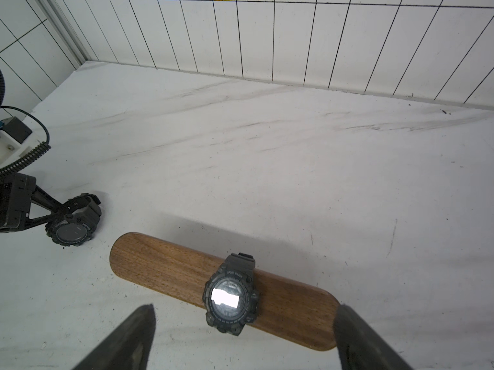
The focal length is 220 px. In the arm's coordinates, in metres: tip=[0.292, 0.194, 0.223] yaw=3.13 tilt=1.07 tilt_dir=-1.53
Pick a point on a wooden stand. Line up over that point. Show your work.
Wooden stand: at (161, 265)
Going straight down, the gripper lands at: (261, 341)
Offset right in the image ≈ -0.104 m
Offset up in the image ≈ 0.062 m
Image right, in the arm's axes = (cos(yaw), sin(yaw)) = (cos(3.13), sin(3.13)) = (-1.000, 0.012)
Image up, in the arm's axes = (-sin(yaw), cos(yaw)) = (-0.012, -1.000)
Move = offset right · image right + offset up · image up = -0.104 · (-1.000, 0.012) + 0.062 · (-0.012, -1.000) = (0.103, -0.063) m
New position = tip + move = (0.292, 0.194) + (0.103, -0.063) = (0.395, 0.131) m
Distance to move = √(0.103² + (-0.063)²) = 0.121 m
Lined up before the move (within 0.02 m)? 0.121 ≥ 0.02, so no
